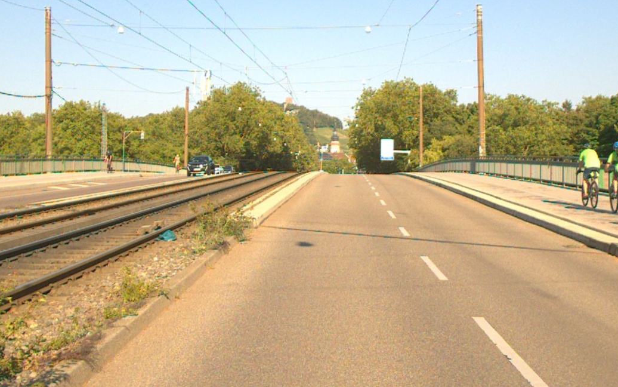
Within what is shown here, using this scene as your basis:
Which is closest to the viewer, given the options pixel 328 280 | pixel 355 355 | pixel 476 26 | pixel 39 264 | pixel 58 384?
pixel 58 384

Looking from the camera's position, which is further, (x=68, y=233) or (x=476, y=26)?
(x=476, y=26)

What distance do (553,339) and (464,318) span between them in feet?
4.26

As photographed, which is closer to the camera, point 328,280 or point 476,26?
point 328,280

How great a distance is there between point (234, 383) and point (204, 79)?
63.2m

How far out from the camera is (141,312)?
886 centimetres

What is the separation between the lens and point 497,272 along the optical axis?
1337 cm

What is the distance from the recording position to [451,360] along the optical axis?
7562mm

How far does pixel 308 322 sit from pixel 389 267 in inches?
190

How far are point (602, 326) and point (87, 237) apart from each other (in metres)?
11.3

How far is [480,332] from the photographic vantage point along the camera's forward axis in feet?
28.9

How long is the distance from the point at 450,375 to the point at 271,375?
130 centimetres

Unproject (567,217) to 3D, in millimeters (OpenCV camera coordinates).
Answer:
(5921, 533, 21834)

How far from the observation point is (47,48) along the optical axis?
6946 cm

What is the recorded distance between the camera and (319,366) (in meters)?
7.34

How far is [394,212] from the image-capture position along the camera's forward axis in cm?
2620

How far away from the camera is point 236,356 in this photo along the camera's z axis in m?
7.71

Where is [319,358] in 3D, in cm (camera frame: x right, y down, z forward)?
(8, 123, 759)

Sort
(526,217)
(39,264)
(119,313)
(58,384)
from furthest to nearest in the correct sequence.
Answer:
1. (526,217)
2. (39,264)
3. (119,313)
4. (58,384)

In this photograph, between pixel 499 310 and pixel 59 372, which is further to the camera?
pixel 499 310

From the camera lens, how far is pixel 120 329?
8.09 meters

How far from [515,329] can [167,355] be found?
10.7 feet

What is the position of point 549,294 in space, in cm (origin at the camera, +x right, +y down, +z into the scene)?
(281, 113, 1120)
